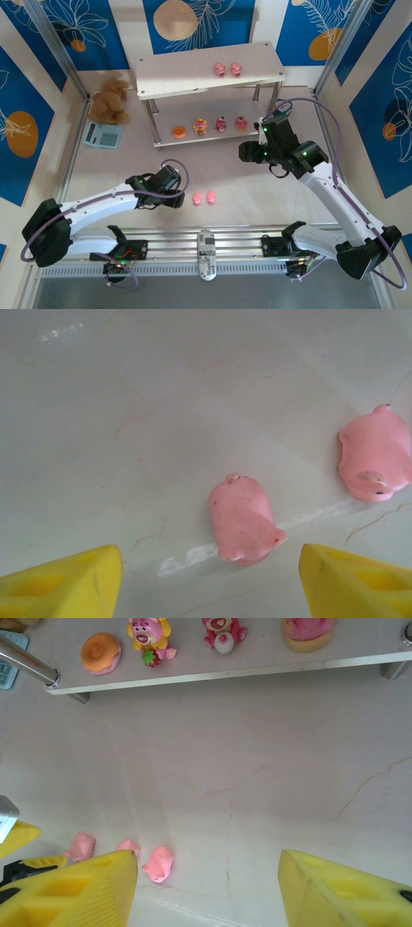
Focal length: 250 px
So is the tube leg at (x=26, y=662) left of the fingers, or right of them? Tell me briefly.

Should be left.

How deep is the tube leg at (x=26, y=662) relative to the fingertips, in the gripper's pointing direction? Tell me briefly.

29.4 cm more.

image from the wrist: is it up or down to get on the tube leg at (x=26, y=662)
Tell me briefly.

Up, toward the tube leg at (x=26, y=662).

